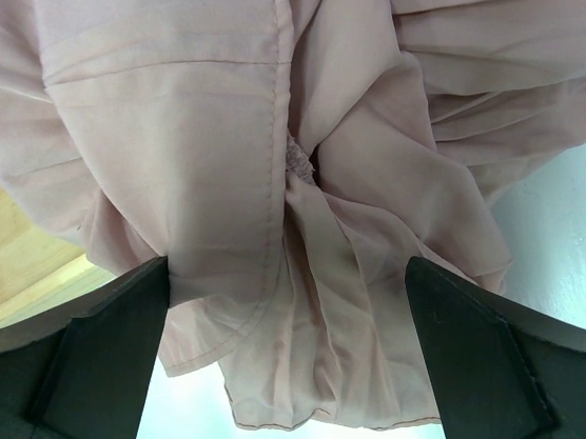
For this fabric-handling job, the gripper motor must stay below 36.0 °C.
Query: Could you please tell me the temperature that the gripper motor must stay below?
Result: 36.0 °C
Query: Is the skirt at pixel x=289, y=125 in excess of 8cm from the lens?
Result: yes
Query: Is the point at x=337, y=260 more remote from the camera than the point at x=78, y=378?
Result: yes
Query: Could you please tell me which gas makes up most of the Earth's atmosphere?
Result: Nitrogen
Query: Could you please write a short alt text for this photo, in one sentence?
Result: A crumpled, pinkish-beige piece of fabric seen up close from a gripper's camera.
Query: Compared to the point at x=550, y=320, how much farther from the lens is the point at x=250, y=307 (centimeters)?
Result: 6.0cm
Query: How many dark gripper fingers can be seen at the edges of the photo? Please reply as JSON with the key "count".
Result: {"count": 2}
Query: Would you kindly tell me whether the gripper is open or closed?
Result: It is open.
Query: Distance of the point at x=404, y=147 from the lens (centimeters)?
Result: 14.4cm
